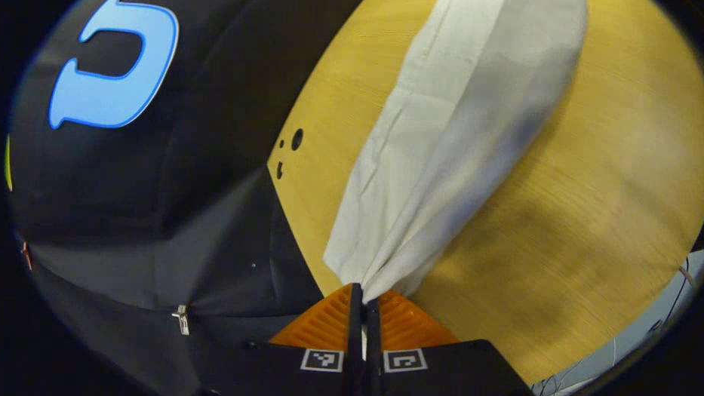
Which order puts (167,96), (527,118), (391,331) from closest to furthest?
(391,331)
(527,118)
(167,96)

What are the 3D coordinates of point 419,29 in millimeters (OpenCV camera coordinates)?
(99, -288, 271)

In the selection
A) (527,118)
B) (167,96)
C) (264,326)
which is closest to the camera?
(527,118)

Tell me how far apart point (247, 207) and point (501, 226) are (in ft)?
2.063

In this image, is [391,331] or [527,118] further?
[527,118]

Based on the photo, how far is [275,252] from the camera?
65.3cm

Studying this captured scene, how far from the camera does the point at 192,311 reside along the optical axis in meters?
0.480

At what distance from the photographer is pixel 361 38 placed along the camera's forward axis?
1.290 feet

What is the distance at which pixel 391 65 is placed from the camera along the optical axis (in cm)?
31.0

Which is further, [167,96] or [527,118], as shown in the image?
[167,96]

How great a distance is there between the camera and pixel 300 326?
0.097 m

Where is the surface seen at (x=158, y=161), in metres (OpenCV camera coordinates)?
(-0.444, -0.080, 0.416)

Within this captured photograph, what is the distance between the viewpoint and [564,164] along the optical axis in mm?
127

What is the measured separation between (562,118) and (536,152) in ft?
0.135

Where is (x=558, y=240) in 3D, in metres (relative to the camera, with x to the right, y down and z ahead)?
(0.149, 0.040, 0.126)

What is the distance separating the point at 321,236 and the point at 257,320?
412 mm

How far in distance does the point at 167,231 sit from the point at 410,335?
0.668m

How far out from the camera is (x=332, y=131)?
1.337 ft

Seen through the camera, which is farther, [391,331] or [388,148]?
[388,148]

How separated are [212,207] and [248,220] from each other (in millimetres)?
112

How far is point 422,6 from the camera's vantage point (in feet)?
0.880

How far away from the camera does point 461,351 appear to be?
66 mm

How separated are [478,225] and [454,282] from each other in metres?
0.061
